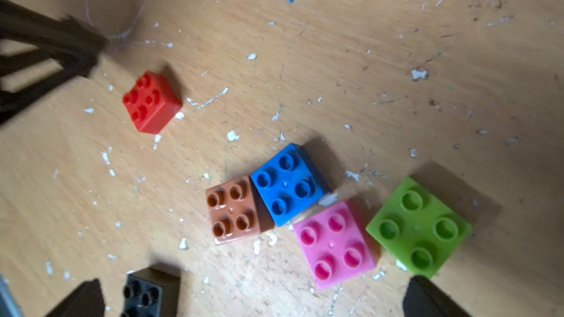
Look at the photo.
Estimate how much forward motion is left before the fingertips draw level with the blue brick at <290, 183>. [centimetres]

7.7 centimetres

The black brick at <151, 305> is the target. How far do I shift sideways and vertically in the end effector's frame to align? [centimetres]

6.0 centimetres left; 10.0 centimetres down

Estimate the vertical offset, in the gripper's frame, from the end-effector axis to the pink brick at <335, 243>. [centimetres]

3.6 centimetres down

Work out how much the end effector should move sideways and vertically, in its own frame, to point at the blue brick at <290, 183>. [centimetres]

2.3 centimetres right; 2.0 centimetres down

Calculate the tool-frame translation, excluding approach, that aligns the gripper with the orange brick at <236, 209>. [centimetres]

0.6 centimetres left; 4.1 centimetres down

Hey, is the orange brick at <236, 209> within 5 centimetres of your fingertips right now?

no

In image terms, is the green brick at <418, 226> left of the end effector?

no

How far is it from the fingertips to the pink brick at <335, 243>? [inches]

3.0 inches

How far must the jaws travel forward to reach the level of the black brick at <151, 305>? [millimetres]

65 millimetres

